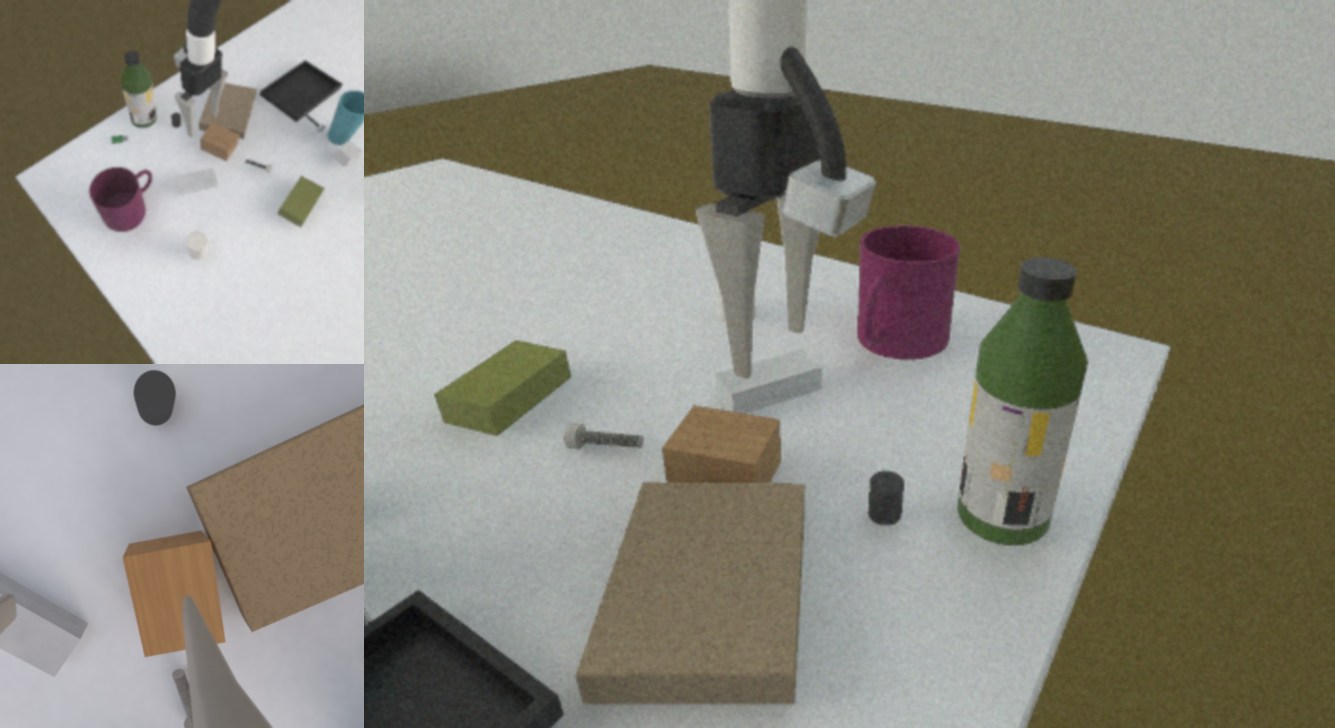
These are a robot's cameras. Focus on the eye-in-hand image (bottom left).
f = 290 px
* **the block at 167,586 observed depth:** 17.1 cm
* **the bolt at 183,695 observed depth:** 21.8 cm
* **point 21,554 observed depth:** 19.8 cm
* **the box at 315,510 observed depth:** 18.2 cm
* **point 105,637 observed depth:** 21.7 cm
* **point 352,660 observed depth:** 23.9 cm
